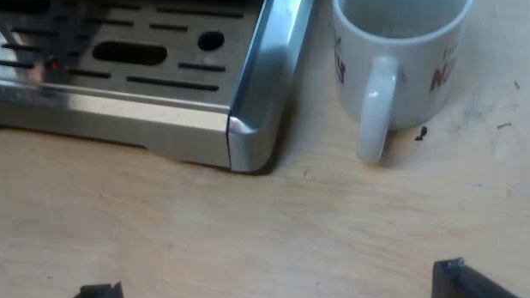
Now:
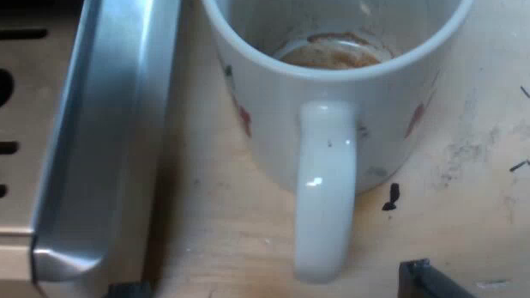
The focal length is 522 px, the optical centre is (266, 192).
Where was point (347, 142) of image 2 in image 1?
[393, 77]
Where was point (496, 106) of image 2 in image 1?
[496, 91]
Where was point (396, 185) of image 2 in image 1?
[425, 127]
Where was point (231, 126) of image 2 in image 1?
[330, 84]
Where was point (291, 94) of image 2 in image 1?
[369, 51]
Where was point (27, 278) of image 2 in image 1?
[224, 130]
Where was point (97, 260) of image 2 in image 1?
[256, 129]
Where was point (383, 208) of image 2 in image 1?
[415, 139]
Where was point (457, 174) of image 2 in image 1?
[465, 126]
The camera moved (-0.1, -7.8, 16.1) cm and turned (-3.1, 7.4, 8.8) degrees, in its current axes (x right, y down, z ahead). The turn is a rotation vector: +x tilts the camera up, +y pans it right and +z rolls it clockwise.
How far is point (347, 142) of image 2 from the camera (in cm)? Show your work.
In image 1: (393, 77)
Lens distortion: small
Corrected for the turn = (393, 77) rotated by (3.1, -7.4, -8.8) degrees = (304, 37)
Parallax in y = 37 − 142 = -105 px
Pixels from centre = 37 − 192 = -155 px
Depth = (focal length × move down − pixels from centre × move ahead) ÷ parallax = (522 × (-7.8) − (-155) × 16.1) ÷ (-105) = (-4071.6 − (-2495.5)) ÷ (-105) = -1576.1 ÷ (-105) = 15.0 cm
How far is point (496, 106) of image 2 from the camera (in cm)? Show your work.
In image 1: (496, 91)
Lens distortion: small
Corrected for the turn = (496, 91) rotated by (3.1, -7.4, -8.8) degrees = (403, 39)
Parallax in x = 403 − 496 = -93 px
Pixels from centre = 403 − 266 = 137 px
Depth = (focal length × move right − pixels from centre × move ahead) ÷ parallax = (522 × (-0.1) − 137 × 16.1) ÷ (-93) = (-52.2 − 2205.7) ÷ (-93) = -2257.9 ÷ (-93) = 24.3 cm
